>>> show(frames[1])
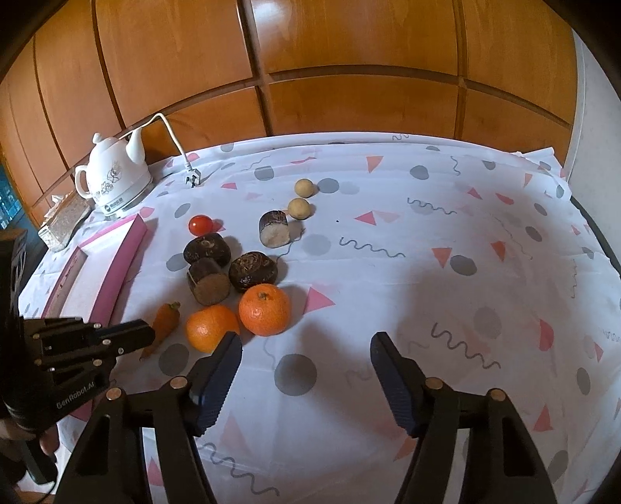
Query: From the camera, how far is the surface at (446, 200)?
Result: 27.1 centimetres
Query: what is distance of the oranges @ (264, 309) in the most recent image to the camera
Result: 16.1 centimetres
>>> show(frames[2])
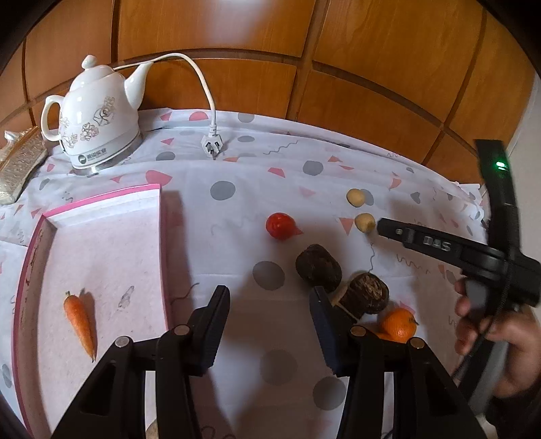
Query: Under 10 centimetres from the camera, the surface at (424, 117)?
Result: No
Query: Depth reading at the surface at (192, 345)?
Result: 6.7 centimetres
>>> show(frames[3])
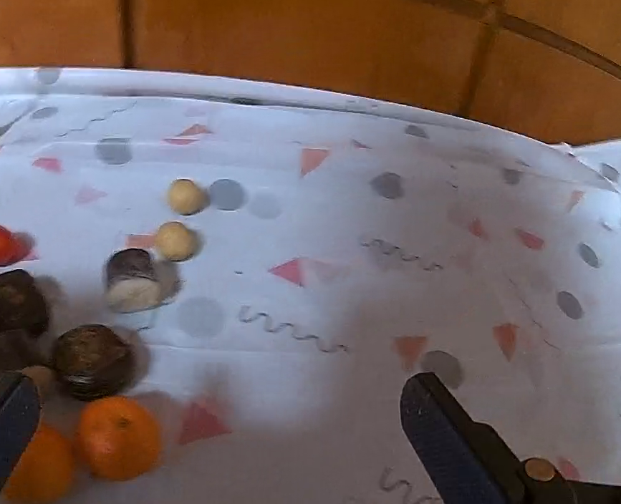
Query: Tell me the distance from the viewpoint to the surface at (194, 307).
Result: 25.7 centimetres
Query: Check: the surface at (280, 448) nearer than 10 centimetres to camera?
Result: No
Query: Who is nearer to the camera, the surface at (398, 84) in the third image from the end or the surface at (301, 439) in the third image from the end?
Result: The surface at (301, 439) in the third image from the end
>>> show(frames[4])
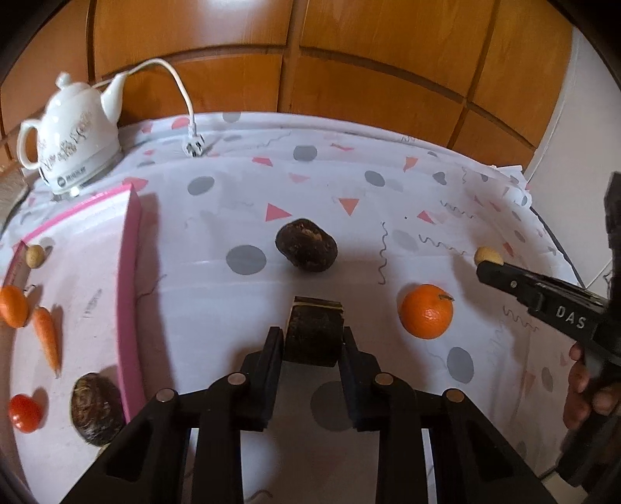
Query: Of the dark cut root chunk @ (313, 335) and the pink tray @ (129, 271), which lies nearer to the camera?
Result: The dark cut root chunk
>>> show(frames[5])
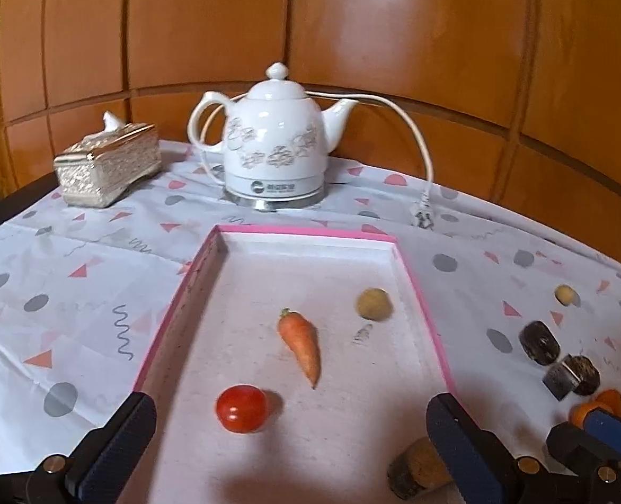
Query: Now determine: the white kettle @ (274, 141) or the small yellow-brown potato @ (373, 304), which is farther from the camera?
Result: The white kettle
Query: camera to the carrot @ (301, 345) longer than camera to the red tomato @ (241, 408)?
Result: Yes
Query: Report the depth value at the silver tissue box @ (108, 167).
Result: 42.1 centimetres
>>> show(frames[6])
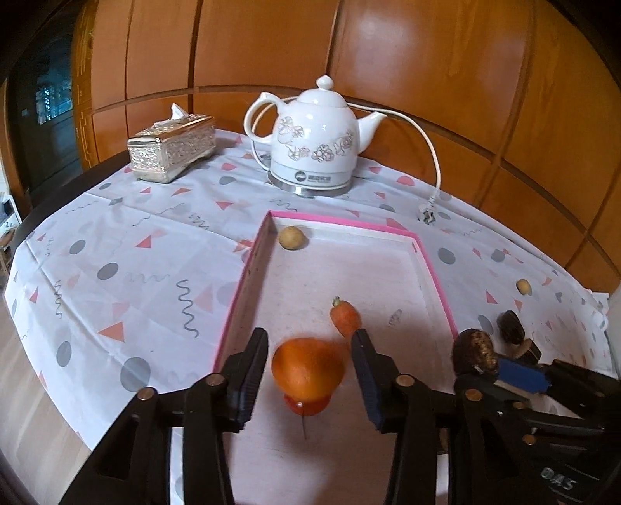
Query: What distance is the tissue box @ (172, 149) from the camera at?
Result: 34.0 centimetres
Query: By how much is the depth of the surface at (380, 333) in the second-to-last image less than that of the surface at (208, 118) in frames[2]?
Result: 7.9 centimetres
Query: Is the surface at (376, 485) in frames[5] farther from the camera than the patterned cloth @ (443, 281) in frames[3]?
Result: No
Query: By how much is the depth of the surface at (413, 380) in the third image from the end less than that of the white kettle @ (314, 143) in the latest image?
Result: 17.8 centimetres
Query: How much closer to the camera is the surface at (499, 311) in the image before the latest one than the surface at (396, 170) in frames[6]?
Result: 13.7 centimetres
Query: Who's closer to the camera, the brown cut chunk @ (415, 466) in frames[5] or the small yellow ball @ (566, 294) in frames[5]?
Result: The brown cut chunk
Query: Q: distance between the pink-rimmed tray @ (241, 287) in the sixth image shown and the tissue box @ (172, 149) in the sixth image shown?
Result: 33.7 centimetres
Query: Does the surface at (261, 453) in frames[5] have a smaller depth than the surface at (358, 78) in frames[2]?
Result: Yes
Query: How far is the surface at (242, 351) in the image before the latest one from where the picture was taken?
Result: 22.1 centimetres
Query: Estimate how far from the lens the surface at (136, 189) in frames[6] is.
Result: 34.4 centimetres
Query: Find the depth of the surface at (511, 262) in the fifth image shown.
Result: 37.8 centimetres
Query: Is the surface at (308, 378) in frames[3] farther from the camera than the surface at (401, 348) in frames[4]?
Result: Yes
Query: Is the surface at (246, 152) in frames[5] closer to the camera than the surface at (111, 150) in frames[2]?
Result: No
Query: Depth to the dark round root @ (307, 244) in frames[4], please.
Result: 16.4 centimetres
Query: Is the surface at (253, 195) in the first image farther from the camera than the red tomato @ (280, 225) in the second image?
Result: Yes
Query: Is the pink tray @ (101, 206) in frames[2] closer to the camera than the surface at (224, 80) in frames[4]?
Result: Yes
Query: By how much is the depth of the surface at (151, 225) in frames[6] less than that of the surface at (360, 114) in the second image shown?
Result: 7.5 centimetres
